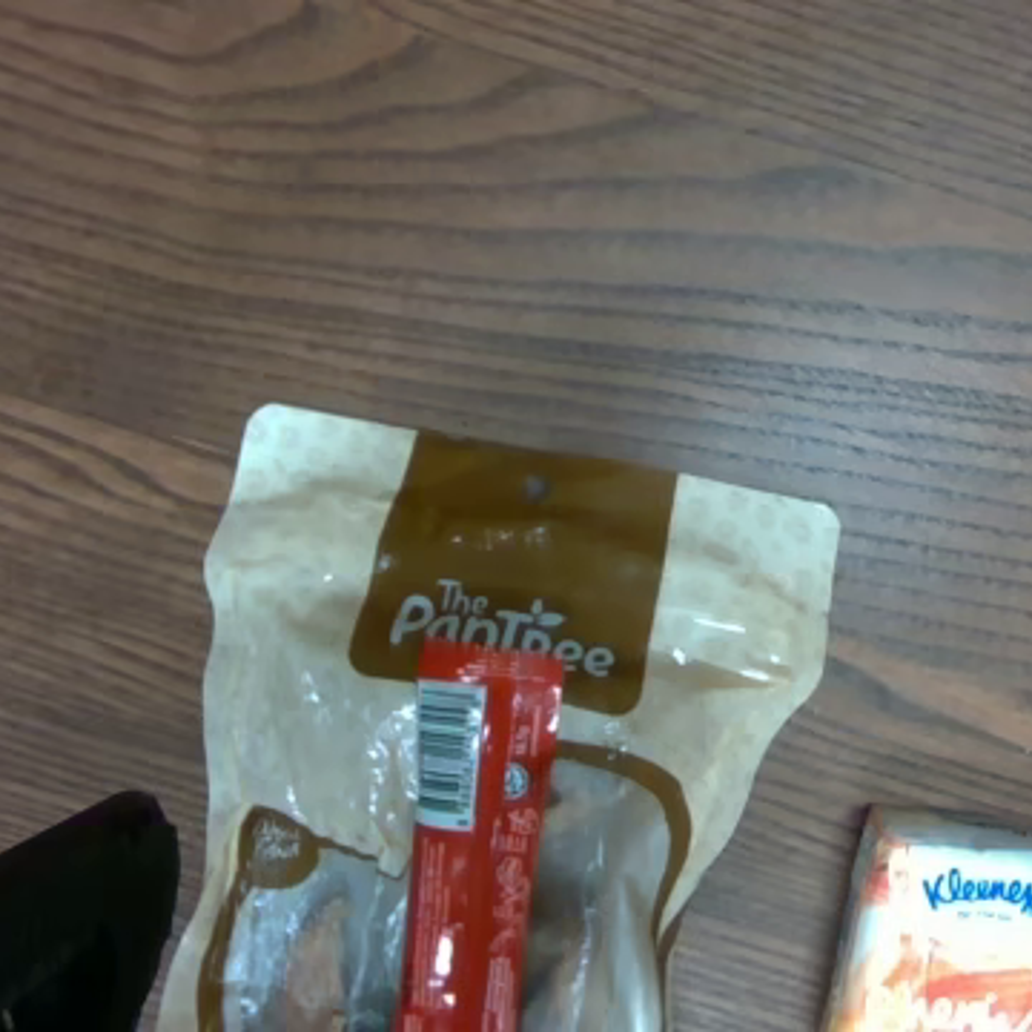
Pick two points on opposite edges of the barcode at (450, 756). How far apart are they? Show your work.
Actual span ≈ 3.3 cm
Edges: (450, 683), (450, 829)
Apparent span = 829 - 683 = 146 px
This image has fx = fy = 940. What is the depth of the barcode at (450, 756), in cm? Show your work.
Depth = focal length · actual span / apparent span = 940 · 3.3 / 146 = 21.2 cm
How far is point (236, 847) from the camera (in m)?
0.234
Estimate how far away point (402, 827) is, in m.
0.217
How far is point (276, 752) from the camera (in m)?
0.225
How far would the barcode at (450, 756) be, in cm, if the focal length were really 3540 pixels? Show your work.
Depth = focal length · actual span / apparent span = 3540 · 3.3 / 146 = 80.0 cm
